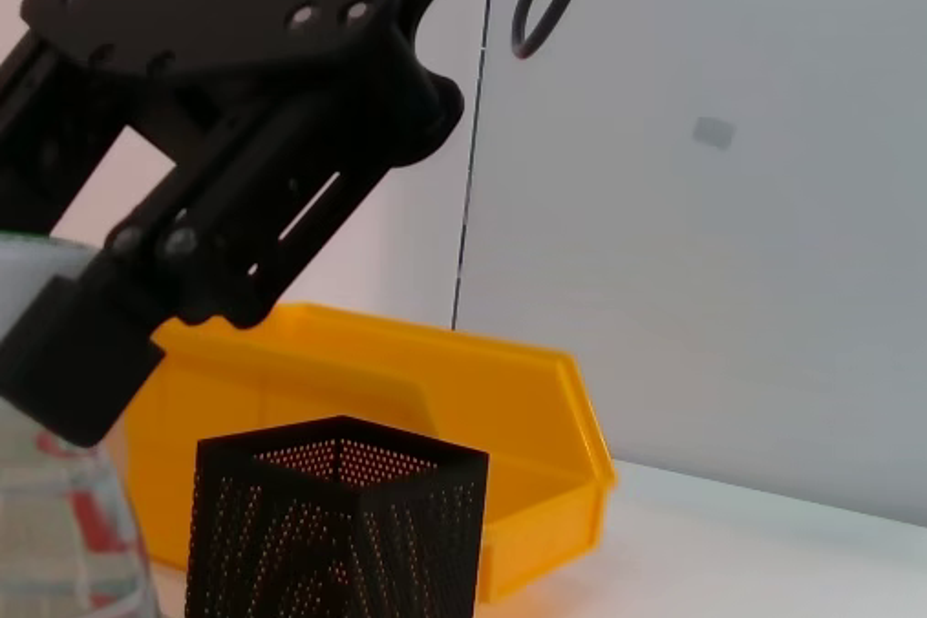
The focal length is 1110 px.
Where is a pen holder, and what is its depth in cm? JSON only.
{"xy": [335, 527], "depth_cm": 33.8}
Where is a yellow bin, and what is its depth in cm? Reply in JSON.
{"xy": [501, 399], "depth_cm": 58.1}
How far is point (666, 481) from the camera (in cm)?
81.1
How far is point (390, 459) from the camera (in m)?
0.417
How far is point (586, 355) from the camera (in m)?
0.875
